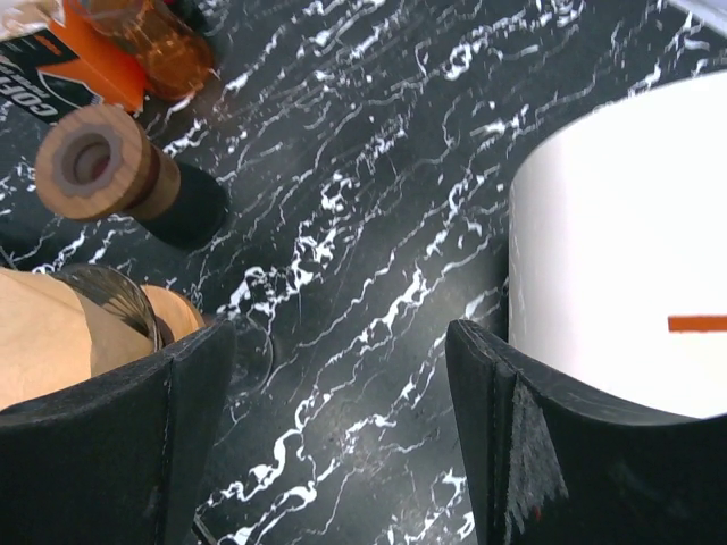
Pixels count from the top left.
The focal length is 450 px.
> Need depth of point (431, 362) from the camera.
About 16.7 in from the camera.
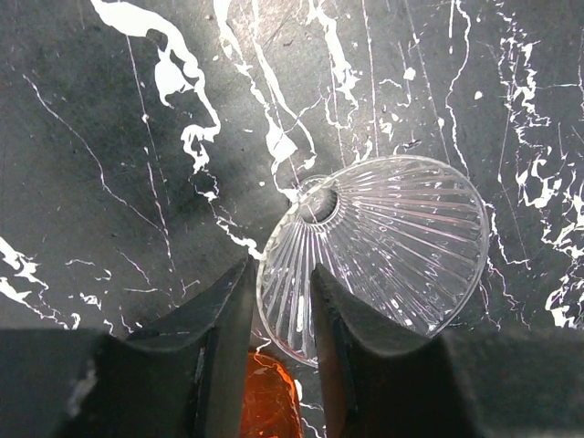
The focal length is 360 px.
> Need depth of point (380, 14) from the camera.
About 6.9 in from the camera.
